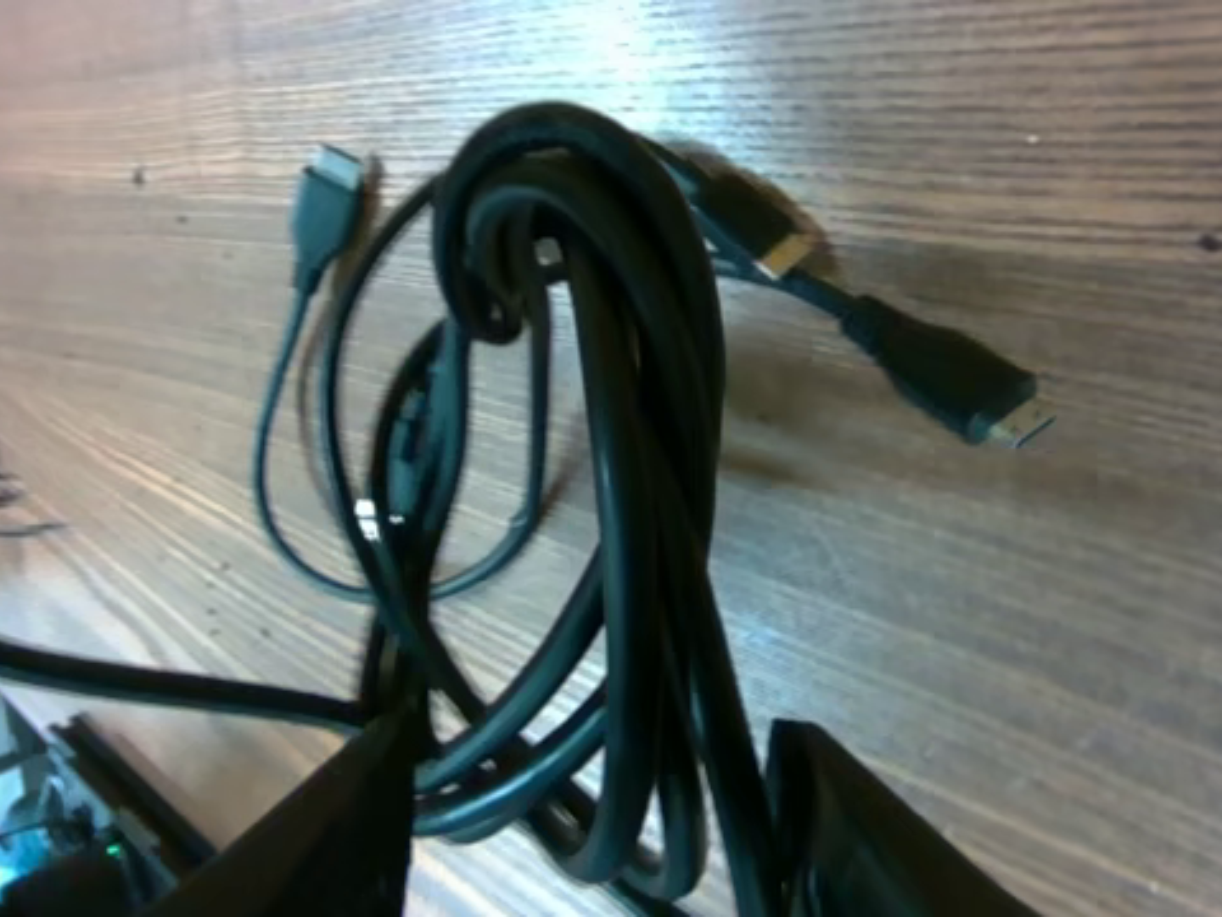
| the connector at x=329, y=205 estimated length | 0.051 metres. |
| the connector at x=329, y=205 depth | 0.277 metres. |
